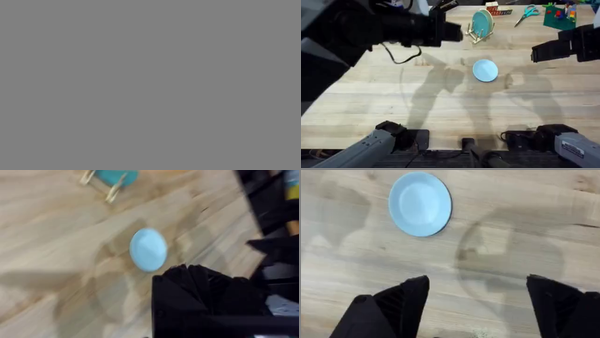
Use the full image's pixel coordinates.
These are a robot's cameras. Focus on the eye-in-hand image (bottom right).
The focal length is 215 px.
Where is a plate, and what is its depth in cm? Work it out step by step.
Position in the image: (420, 204)
Opposite edges: (388, 204), (452, 204)
Apparent span = 452 − 388 = 64 px
Physical span ≈ 11.8 cm
Depth = focal length × physical span / apparent span = 215 × 11.8 / 64 = 39.6 cm
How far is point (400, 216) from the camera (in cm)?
39.9
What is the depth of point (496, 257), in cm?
41.5
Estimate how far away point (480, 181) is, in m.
0.39
